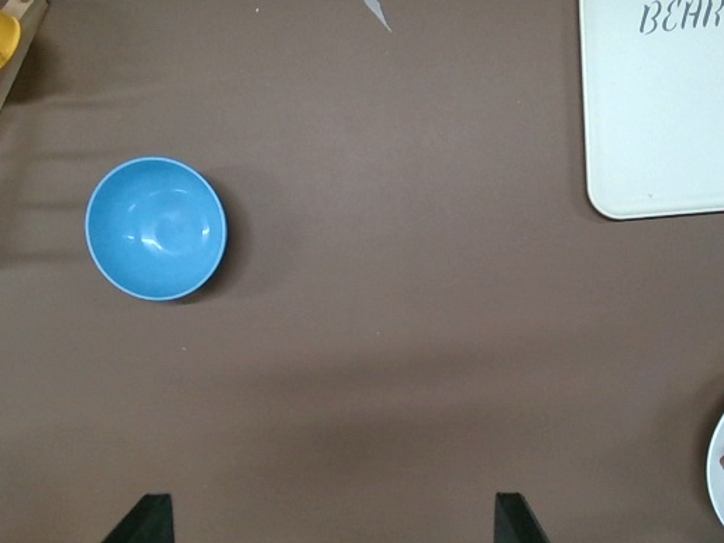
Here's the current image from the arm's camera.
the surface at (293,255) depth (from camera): 22 in
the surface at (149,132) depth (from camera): 22 in
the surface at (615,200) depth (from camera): 21 in
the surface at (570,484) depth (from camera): 22 in
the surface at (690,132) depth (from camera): 21 in
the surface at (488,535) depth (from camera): 22 in
